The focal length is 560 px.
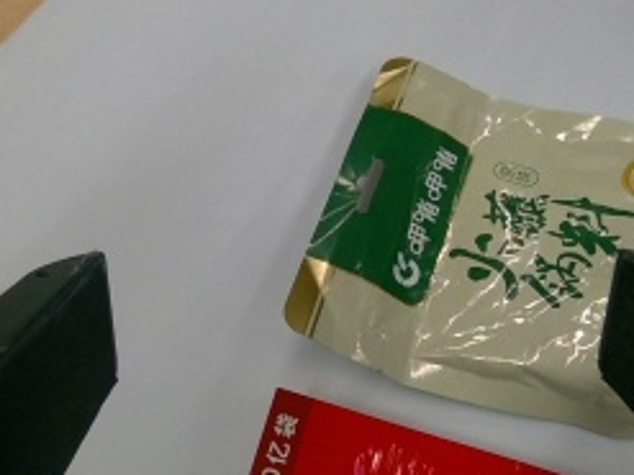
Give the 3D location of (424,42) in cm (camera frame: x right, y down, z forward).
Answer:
(5.0, -9.1, 26.1)

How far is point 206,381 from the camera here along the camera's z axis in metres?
0.22

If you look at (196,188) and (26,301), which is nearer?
(26,301)

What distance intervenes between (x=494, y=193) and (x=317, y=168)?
2.95 inches

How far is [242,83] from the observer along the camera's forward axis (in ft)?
0.89

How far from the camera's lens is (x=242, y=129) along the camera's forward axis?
26.1cm

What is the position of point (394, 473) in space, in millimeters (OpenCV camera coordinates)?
(26, 80, 188)

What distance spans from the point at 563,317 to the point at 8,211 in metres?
0.25

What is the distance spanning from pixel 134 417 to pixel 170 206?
9.2 cm

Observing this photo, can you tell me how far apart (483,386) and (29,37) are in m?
0.30

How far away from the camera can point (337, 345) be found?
19.4 cm

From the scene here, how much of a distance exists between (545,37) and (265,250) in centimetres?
15.6

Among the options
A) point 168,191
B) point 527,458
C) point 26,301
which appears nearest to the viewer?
point 26,301

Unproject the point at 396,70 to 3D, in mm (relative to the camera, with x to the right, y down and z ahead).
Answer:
(33, -71, 238)

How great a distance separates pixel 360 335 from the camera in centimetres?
19.8

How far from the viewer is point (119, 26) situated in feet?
0.98

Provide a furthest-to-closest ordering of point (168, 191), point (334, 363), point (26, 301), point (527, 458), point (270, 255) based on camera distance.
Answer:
point (168, 191) → point (270, 255) → point (334, 363) → point (527, 458) → point (26, 301)

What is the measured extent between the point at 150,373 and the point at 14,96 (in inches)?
7.00

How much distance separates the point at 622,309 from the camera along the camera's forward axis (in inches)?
3.66

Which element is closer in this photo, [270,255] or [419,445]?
[419,445]

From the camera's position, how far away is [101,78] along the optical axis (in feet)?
0.95

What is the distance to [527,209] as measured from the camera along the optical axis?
0.22 m

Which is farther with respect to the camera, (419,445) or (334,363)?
(334,363)
